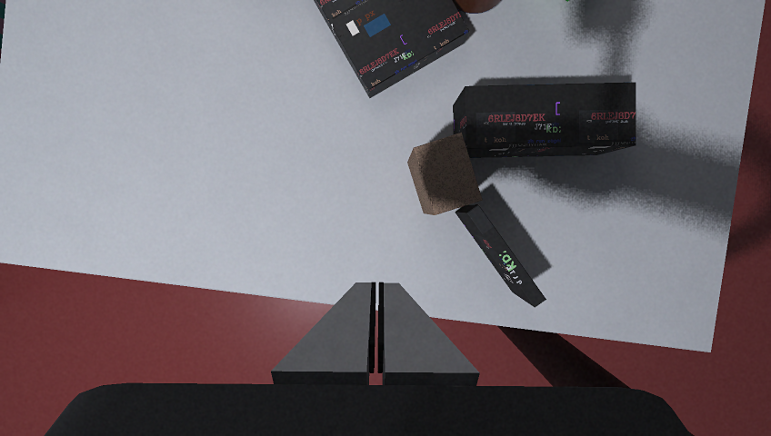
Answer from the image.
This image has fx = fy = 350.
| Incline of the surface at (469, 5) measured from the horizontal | 90° |
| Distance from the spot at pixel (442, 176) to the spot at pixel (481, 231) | 2.9 inches |
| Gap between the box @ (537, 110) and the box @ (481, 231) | 2.1 inches |
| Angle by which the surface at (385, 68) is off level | 0° |
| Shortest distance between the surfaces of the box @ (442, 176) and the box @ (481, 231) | 0.2 inches |
